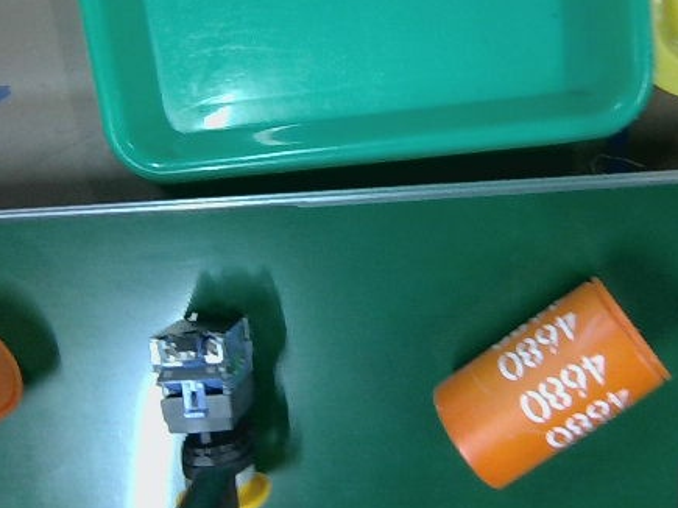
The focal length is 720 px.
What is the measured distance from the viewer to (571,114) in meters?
0.31

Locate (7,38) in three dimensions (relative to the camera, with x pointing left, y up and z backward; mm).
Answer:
(163, 107, -366)

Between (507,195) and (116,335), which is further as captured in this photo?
(116,335)

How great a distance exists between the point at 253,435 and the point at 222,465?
2.2 cm

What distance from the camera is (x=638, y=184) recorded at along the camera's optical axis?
273 mm

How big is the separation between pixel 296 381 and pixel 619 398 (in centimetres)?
13.2

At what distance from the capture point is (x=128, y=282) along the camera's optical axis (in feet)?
1.03

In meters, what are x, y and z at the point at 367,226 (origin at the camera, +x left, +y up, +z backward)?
(-0.011, 0.011, -0.294)

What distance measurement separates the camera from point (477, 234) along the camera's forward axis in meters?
0.29

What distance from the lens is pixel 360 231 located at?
295 millimetres

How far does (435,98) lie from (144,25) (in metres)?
0.14

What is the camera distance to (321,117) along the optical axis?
0.35 metres

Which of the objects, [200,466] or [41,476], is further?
[41,476]

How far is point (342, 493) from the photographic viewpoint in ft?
1.06

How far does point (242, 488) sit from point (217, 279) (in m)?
0.09

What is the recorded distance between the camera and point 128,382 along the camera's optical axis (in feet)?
1.07

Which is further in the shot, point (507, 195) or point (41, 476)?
point (41, 476)

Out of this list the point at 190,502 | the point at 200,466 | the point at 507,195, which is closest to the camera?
the point at 190,502

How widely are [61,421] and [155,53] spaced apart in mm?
175

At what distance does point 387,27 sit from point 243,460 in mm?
202

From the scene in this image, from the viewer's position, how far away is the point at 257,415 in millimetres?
321

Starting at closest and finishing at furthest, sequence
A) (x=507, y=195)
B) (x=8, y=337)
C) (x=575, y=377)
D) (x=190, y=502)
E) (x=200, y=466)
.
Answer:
(x=190, y=502) < (x=575, y=377) < (x=507, y=195) < (x=200, y=466) < (x=8, y=337)

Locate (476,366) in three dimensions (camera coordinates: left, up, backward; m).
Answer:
(-0.054, -0.045, -0.285)
